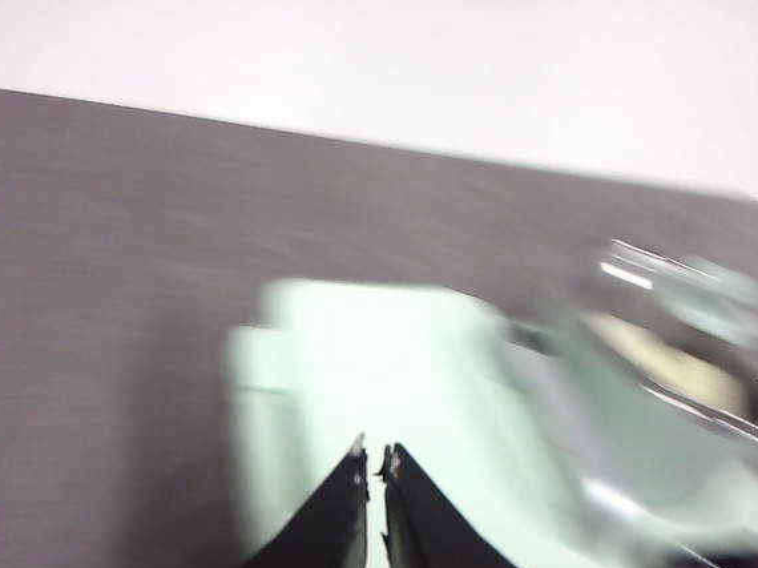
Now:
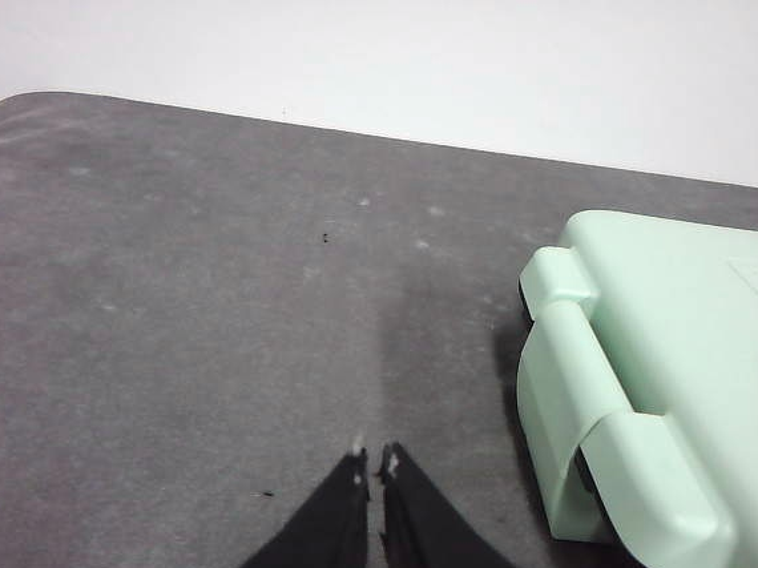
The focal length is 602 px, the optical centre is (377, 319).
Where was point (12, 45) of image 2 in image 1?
out of view
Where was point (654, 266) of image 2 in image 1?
[328, 353]
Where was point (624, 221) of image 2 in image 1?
[320, 296]
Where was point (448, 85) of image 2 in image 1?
[210, 63]
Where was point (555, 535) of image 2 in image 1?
hidden
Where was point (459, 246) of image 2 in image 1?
[212, 264]
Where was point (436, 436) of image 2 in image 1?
[166, 490]
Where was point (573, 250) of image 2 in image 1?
[273, 332]
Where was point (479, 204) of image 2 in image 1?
[238, 204]
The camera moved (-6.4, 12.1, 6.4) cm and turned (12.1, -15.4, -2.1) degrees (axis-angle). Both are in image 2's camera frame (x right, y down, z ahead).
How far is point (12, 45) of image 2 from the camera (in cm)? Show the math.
In image 1: out of view, so can't triangulate
Depth by eye ≈ 62.5 cm
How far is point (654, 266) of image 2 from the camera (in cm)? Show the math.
In image 1: (328, 353)
Lens distortion: small
Without the rotation = (328, 353) rotated by (-12.1, 15.4, 2.1) degrees = (489, 487)
Parallax in y = 487 - 266 = 221 px
Pixels from centre = 487 - 319 = 168 px
Depth = (focal length × move down - pixels from centre × move ahead) / parallax = (602 × 12.1 - 168 × 6.4) / 221 = (7284.2 - 1075.2) / 221 = 6209 / 221 = 28.1 cm
